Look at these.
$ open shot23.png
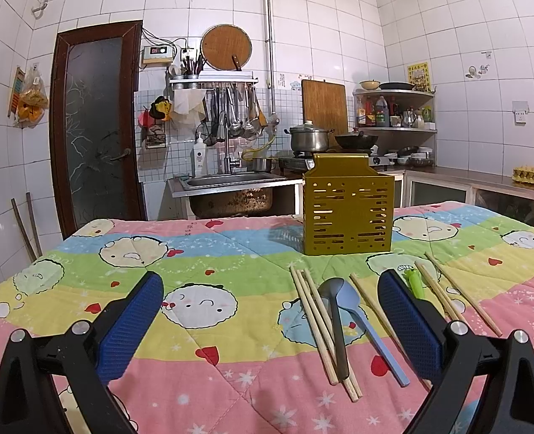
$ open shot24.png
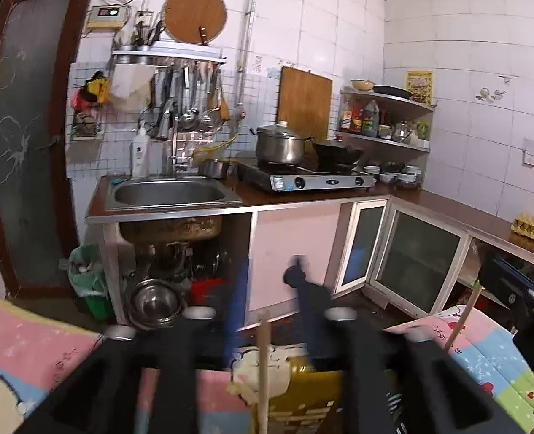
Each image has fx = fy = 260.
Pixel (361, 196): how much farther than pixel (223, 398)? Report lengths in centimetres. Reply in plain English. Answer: Pixel (361, 196) is 106 centimetres farther back.
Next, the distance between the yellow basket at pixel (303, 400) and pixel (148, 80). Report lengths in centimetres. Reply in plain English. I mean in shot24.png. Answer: Roughly 128 centimetres in a straight line.
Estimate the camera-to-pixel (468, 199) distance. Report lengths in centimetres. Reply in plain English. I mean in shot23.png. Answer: Roughly 121 centimetres.
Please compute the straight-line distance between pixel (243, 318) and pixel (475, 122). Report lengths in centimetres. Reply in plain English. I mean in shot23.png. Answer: Just about 222 centimetres.
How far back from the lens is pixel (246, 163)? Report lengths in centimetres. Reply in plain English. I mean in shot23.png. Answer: Approximately 174 centimetres.
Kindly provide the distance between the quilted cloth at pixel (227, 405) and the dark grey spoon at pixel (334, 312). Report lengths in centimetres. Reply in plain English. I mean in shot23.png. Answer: Approximately 15 centimetres.
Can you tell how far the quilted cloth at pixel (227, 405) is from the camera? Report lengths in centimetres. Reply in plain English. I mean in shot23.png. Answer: Close to 16 centimetres.
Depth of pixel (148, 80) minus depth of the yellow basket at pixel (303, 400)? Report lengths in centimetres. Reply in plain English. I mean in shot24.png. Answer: It's 85 centimetres deeper.
